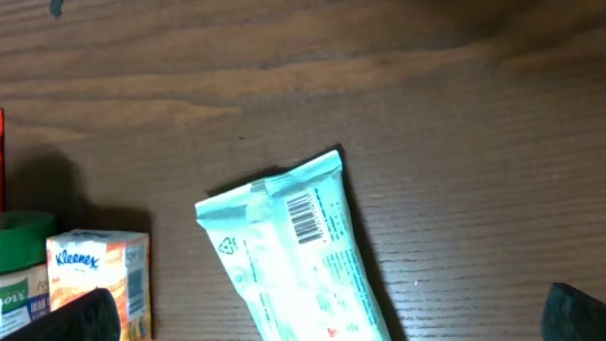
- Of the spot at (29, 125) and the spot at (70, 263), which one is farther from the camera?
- the spot at (29, 125)
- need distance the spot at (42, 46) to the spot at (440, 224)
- roughly 263 mm
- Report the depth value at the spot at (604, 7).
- roughly 181 mm
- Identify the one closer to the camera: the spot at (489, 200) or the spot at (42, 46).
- the spot at (489, 200)
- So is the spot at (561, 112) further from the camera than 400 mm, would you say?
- no
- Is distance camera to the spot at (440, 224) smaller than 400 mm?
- yes
